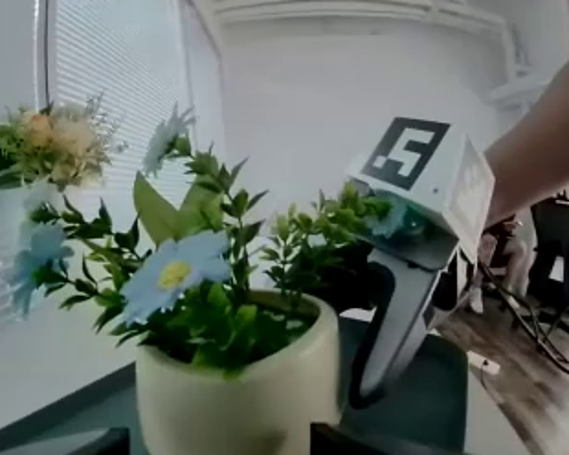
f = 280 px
does the point at (175, 43) sit further than 0.71 m away from the lens
yes

Depth estimate for the point at (290, 158), please.
approx. 2.94 m

What's the camera depth reading for the point at (268, 204)?
approx. 2.93 m

The point at (144, 66) vs the point at (123, 180): is the first one nearer the camera?
no

quick q: the point at (283, 138) under 5 m from the cam?
yes

Find the distance between the point at (261, 208) and the camera.
approx. 2.93 m

Determine the distance from the point at (123, 180) to the point at (144, 66).
approx. 0.54 m

